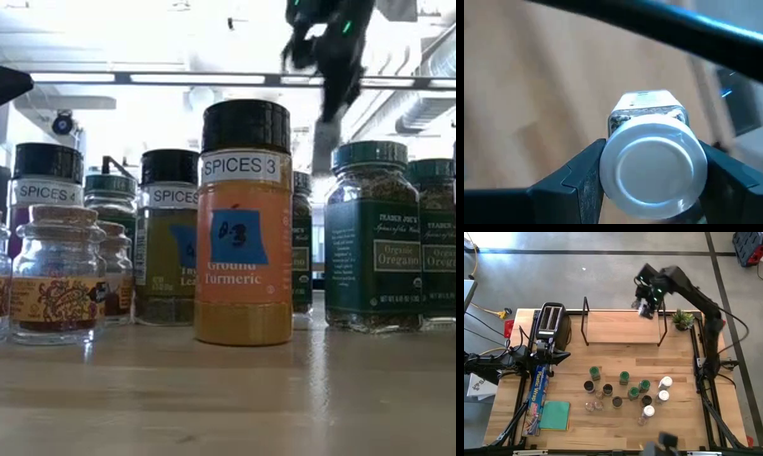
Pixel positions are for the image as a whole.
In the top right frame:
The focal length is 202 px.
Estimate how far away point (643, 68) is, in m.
0.31
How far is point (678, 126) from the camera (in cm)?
8.1
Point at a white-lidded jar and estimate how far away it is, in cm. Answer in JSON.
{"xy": [652, 163], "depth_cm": 8.1}
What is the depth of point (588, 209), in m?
0.07
